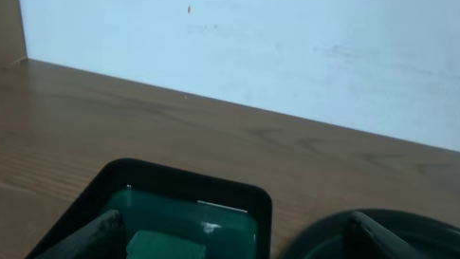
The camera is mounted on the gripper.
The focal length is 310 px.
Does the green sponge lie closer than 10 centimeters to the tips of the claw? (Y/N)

N

